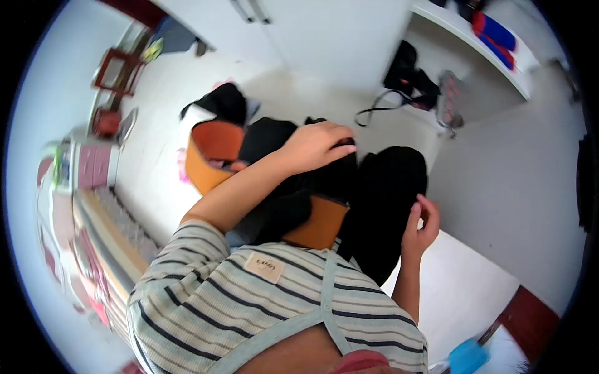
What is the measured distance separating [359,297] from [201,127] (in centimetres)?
48.2

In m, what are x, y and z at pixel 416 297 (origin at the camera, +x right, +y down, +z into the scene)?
(0.243, 0.237, 0.291)

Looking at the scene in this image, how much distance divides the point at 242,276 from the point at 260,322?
0.055 m

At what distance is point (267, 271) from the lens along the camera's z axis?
19.8cm

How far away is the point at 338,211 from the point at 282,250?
0.180 meters

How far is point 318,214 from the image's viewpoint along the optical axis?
383mm

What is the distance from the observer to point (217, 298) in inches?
5.80

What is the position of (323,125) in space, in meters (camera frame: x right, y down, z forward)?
(0.038, -0.094, 0.298)

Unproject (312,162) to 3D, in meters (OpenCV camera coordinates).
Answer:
(0.019, -0.033, 0.296)

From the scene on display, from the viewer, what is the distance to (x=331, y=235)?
379 mm

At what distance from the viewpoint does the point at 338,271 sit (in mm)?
233

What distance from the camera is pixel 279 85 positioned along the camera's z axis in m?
0.786

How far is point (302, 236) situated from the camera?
0.379 meters

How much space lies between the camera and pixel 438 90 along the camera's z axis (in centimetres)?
55.0

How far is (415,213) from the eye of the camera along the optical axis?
0.266 metres
